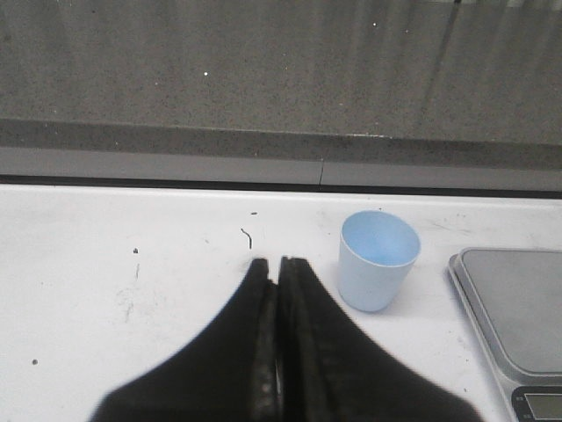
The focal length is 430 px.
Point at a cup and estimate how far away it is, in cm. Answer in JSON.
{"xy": [379, 243], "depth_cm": 45.2}
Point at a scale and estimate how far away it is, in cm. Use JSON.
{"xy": [510, 287], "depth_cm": 42.8}
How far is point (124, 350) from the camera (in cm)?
38.6
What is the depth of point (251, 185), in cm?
59.3
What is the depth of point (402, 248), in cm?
43.2
